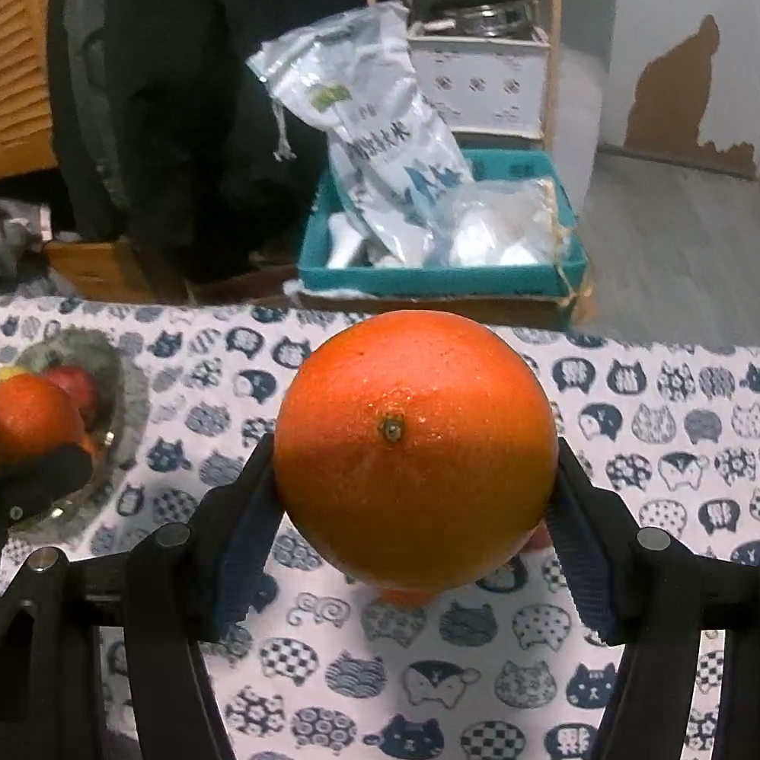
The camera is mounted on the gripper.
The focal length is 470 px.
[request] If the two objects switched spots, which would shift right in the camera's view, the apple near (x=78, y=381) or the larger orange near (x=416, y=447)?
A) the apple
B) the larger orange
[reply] A)
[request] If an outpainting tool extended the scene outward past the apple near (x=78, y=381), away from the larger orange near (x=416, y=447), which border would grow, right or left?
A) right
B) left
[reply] B)
